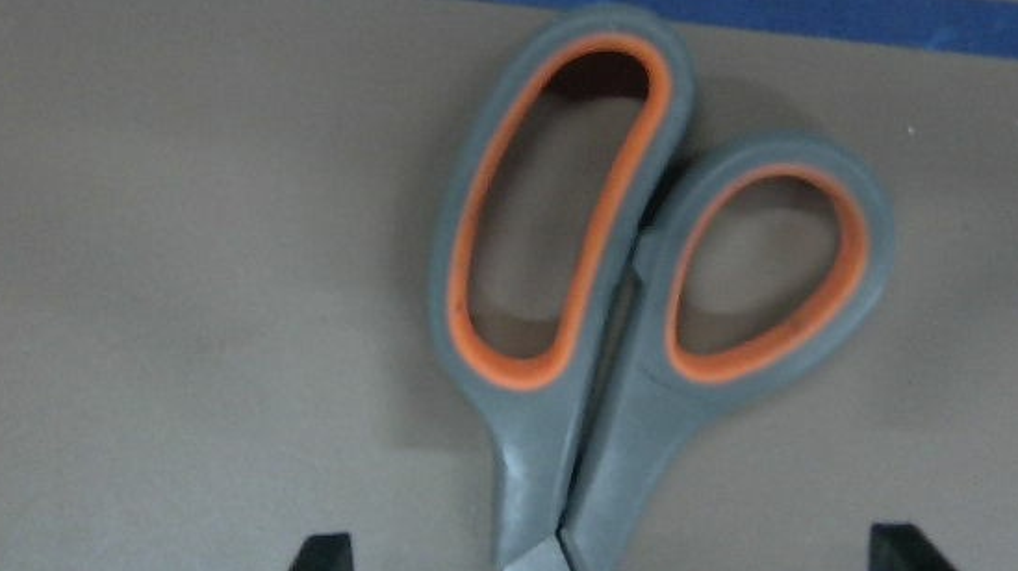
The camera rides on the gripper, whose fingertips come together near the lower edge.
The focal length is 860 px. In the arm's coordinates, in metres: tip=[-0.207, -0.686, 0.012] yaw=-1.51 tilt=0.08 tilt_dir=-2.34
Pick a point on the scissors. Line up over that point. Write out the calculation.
Scissors: at (564, 532)
Spot straight below the gripper: (605, 545)
Error right in the picture ≈ -0.007 m
Error up in the picture ≈ 0.002 m
Picture right, in the arm's axes = (cos(yaw), sin(yaw)) = (cos(-1.51), sin(-1.51)) = (0.061, -0.998)
Picture up, in the arm's axes = (-sin(yaw), cos(yaw)) = (0.998, 0.061)
Move = error right × picture right + error up × picture up = -0.007 × (0.061, -0.998) + 0.002 × (0.998, 0.061) = (0.002, 0.007) m
Target = tip + move = (-0.207, -0.686) + (0.002, 0.007) = (-0.205, -0.679) m
Length of the move = √(0.002² + 0.007²) = 0.007 m
Lined up already (within 0.02 m)? 0.007 < 0.02, so yes
